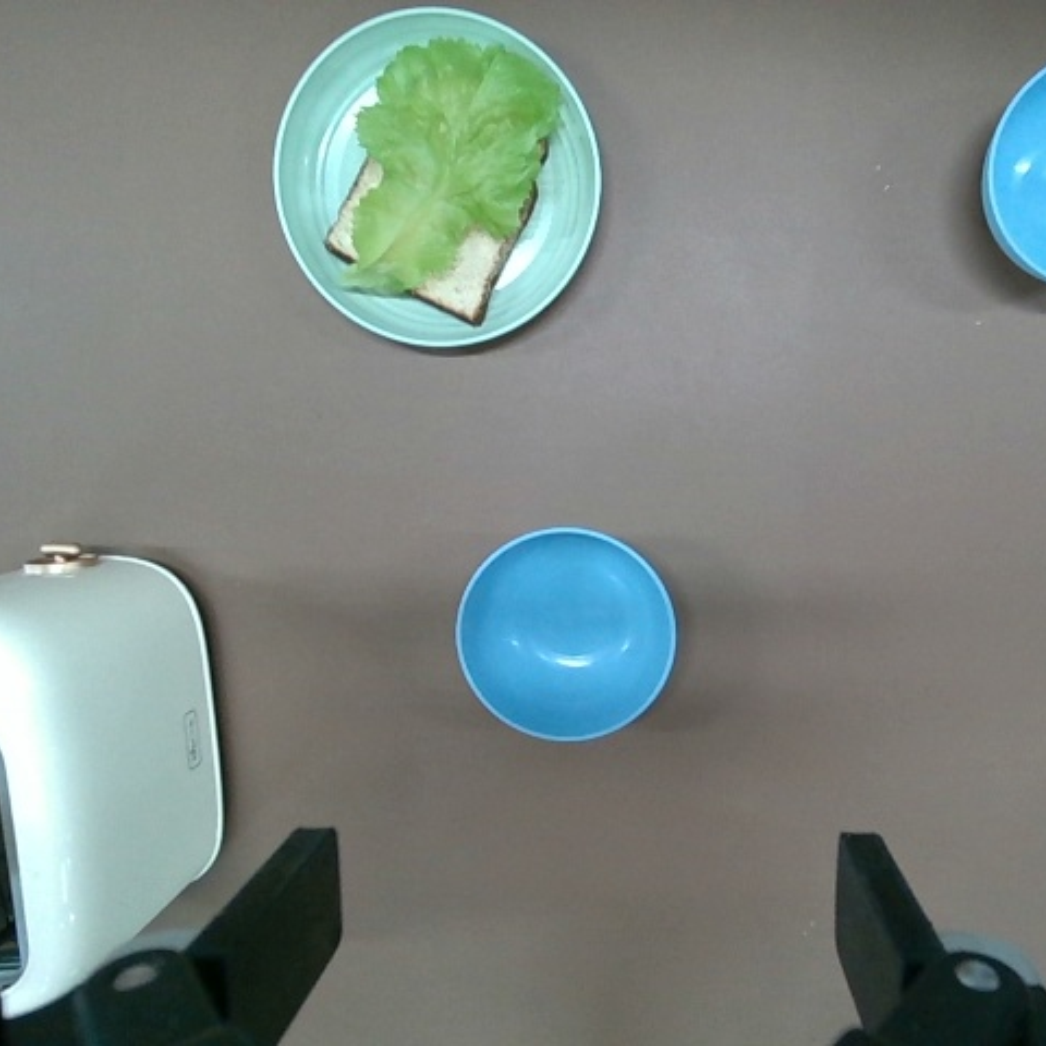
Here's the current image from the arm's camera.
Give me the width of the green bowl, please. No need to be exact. I'd estimate 199 mm.
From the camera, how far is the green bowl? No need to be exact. Somewhere near 516 mm.
